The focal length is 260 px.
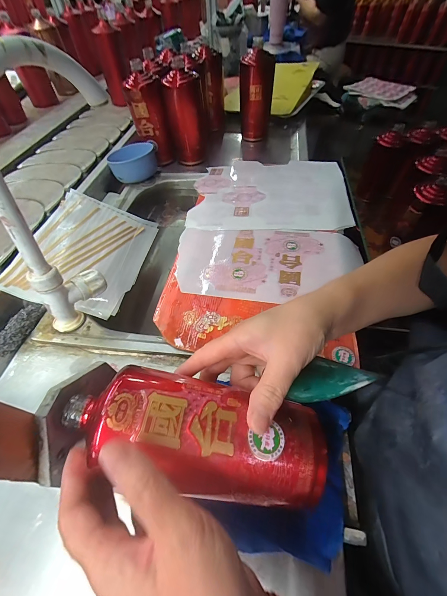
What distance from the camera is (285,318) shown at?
0.21m

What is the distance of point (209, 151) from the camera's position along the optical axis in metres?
0.65

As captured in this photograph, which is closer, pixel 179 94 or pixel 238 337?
pixel 238 337

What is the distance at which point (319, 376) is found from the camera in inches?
7.95

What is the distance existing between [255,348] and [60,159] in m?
0.66

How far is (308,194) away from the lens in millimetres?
513

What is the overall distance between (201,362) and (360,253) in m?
0.37

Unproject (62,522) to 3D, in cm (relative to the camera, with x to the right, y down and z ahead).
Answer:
(-9.7, 13.5, 15.6)

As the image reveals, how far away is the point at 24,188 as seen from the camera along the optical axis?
532 mm

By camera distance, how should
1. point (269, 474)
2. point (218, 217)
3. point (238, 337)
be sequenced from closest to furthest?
point (269, 474), point (238, 337), point (218, 217)

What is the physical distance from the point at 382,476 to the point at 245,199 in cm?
47.2

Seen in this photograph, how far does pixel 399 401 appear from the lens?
276 mm

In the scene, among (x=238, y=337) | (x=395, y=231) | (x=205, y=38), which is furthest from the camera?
(x=205, y=38)

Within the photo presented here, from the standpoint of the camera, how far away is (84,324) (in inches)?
15.05

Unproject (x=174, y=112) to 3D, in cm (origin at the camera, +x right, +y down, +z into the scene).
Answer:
(-10.2, -38.7, 54.4)

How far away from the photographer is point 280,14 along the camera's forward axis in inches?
30.24

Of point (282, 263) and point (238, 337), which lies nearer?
point (238, 337)

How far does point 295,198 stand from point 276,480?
0.47 metres

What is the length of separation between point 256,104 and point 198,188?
0.784 ft

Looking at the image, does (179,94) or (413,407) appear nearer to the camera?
(413,407)

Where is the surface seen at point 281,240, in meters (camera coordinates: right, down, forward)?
(0.101, -0.099, 0.451)

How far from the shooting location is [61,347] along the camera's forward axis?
36.1 cm

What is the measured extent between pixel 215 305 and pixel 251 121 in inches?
20.21
